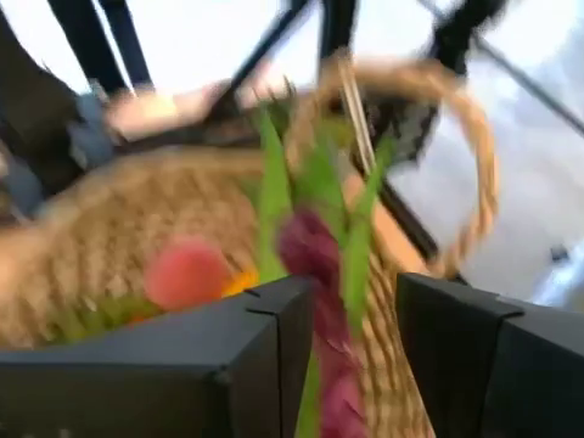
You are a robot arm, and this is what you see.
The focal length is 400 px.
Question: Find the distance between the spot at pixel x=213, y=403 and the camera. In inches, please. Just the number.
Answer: 1.5

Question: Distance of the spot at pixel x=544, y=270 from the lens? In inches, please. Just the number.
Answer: 56.3

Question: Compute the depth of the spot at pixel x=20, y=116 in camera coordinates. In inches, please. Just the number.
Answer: 14.6

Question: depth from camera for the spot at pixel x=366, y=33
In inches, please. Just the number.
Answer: 81.8

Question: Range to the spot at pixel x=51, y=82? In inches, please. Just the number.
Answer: 15.1

